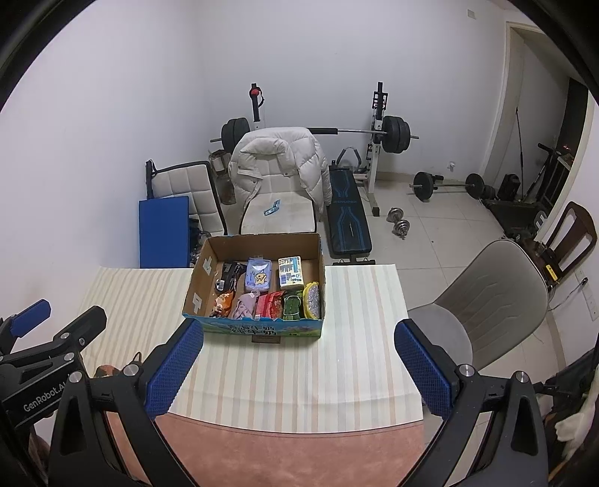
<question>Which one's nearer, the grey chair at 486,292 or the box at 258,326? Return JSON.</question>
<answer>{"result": "box"}</answer>
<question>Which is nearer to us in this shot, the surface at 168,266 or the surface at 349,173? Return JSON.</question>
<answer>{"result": "surface at 168,266"}</answer>
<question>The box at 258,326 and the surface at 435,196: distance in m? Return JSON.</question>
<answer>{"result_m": 2.71}</answer>
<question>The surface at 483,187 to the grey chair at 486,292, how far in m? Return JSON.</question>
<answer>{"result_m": 2.34}</answer>
